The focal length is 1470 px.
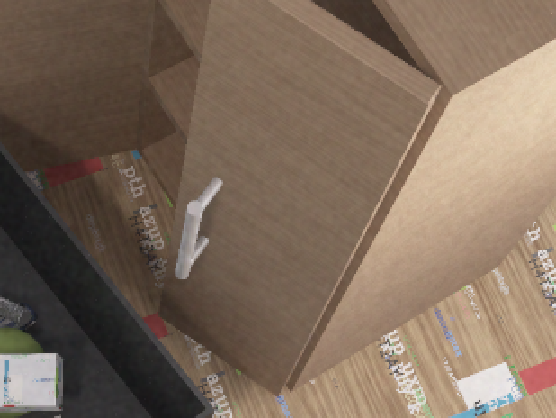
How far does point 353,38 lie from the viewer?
2.569 ft

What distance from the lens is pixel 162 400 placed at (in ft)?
4.18

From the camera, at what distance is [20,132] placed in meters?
1.34

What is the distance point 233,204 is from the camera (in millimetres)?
1055

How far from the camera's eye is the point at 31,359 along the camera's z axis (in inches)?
48.79

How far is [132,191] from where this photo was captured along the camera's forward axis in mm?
1442
